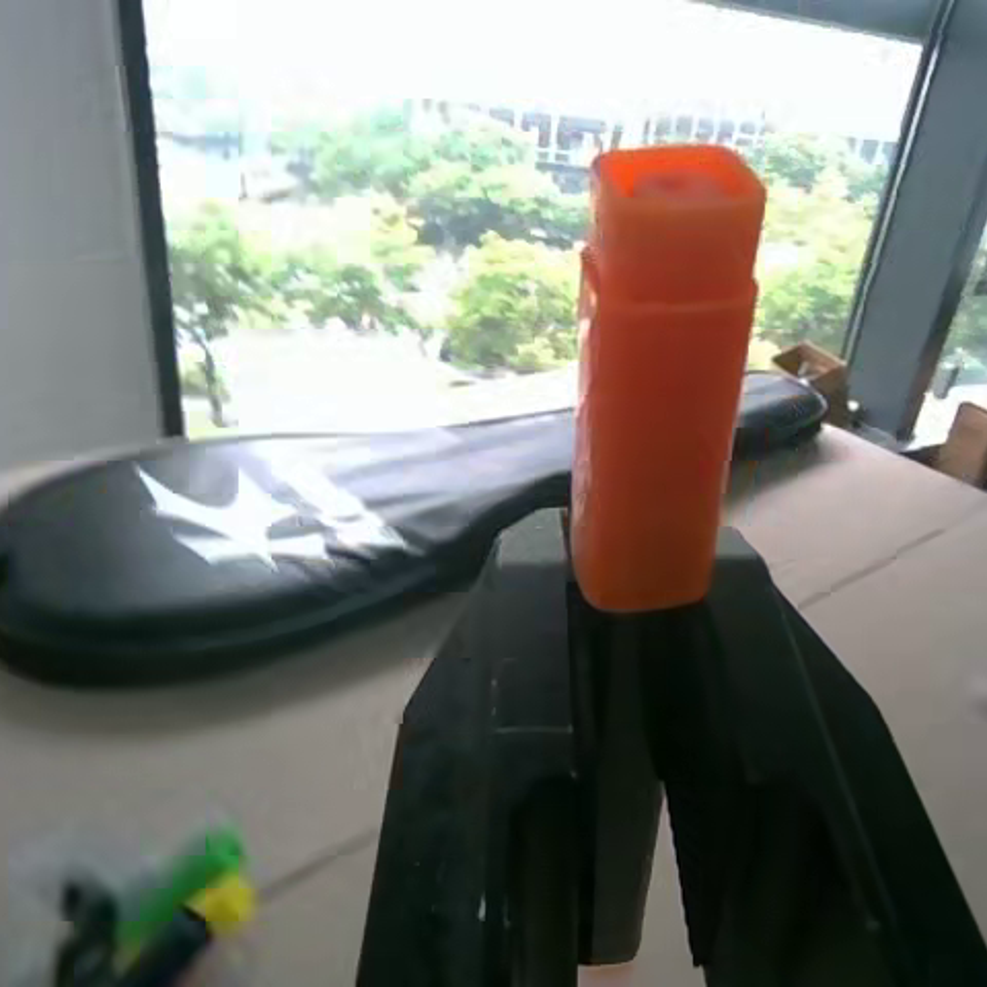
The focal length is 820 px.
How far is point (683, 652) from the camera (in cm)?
7.0
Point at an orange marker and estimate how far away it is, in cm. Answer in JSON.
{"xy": [669, 288], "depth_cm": 6.0}
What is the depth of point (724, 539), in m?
0.08
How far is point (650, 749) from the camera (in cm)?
7.5
